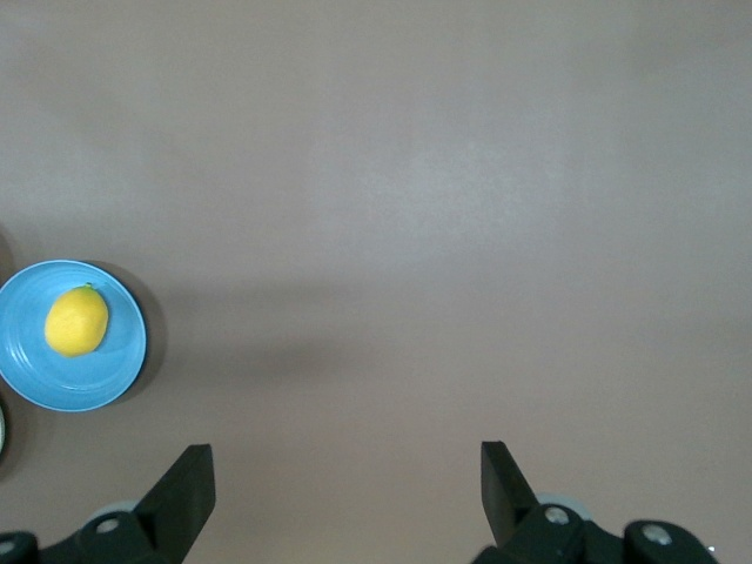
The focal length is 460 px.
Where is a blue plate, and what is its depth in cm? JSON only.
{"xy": [85, 382], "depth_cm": 60.1}
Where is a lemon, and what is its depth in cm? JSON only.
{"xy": [79, 316], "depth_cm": 54.1}
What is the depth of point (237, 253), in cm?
59.6
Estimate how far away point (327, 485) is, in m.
0.632
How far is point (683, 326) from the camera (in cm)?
61.3
